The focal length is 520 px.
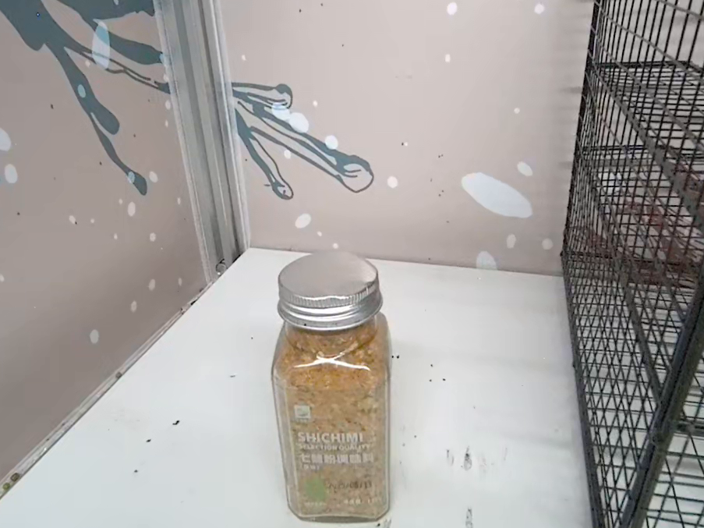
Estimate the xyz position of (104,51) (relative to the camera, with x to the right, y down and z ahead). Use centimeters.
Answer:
(-19.2, -15.1, 40.9)

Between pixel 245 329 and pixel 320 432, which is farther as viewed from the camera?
pixel 245 329

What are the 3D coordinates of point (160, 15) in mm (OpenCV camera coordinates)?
(-167, -198, 463)

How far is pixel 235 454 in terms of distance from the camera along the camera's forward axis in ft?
0.938

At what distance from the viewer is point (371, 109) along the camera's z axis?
0.489m

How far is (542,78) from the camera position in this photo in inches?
17.56

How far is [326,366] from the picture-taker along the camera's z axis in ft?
0.686

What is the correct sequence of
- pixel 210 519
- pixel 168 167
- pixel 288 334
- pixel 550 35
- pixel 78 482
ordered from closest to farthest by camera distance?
pixel 288 334, pixel 210 519, pixel 78 482, pixel 550 35, pixel 168 167

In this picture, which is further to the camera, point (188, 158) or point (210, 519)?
point (188, 158)

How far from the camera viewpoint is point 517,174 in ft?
1.566

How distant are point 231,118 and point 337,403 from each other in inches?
14.91

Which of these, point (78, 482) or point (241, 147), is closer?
point (78, 482)

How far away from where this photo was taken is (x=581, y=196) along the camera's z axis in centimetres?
41.5

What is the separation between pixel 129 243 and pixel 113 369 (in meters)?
0.101

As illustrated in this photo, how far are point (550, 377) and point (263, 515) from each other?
19.7 cm

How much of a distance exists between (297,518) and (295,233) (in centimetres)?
34.1

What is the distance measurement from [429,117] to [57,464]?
1.245 feet

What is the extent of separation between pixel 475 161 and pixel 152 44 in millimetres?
295

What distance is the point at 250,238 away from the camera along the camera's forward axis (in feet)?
1.869

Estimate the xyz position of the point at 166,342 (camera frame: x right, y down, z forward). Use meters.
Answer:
(-0.141, 0.056, 0.387)

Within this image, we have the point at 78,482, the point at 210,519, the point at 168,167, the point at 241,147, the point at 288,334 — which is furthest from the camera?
the point at 241,147

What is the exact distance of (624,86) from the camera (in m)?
0.363

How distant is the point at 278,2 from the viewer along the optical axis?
47.6 cm
